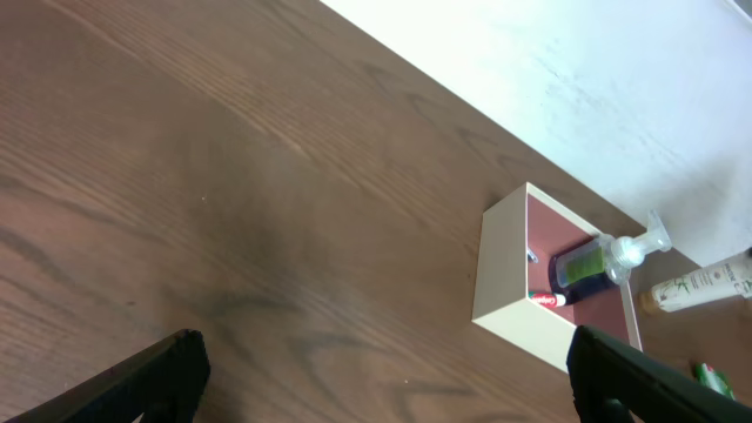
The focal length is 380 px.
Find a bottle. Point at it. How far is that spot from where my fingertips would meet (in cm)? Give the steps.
Where the fingertips would meet: at (375, 347), depth: about 9.5 cm
Bottle: at (589, 269), depth: about 52.9 cm
Ahead = object depth - fingertip depth = 52.9 - 9.5 = 43.4 cm
Right of the fingertips: about 29.4 cm
Down from the fingertips: about 4.6 cm
Distance = sqrt(ahead^2 + right^2 + down^2) = sqrt(43.4^2 + 29.4^2 + 4.6^2) = 52.6 cm
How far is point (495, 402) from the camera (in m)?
0.435
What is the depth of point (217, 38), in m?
0.505
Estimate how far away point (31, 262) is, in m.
0.291
